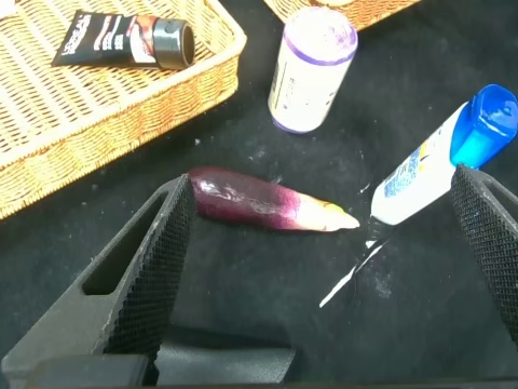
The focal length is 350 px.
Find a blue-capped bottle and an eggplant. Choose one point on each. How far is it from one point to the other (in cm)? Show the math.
Blue-capped bottle: at (479, 129), depth ≈ 22.6 cm
Eggplant: at (237, 199), depth ≈ 30.1 cm
Offset across the image ≈ 17.6 cm
Depth offset = 30.1 - 22.6 = 7.5 cm
Distance = sqrt(offset across the image^2 + depth offset^2) = sqrt(17.6^2 + 7.5^2) = 19.1 cm
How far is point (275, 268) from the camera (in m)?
0.319
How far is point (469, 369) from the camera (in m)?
0.321
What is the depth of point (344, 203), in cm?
36.3
